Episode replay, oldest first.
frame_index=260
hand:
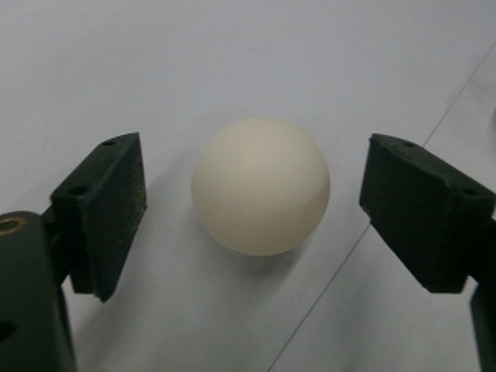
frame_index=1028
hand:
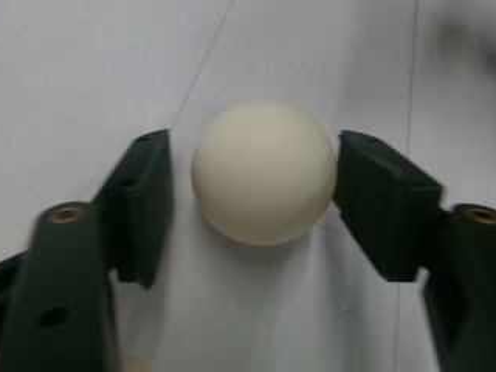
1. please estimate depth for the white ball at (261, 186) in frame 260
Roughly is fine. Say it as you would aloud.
Eight centimetres.
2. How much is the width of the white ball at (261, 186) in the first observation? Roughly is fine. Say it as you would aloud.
Four centimetres.
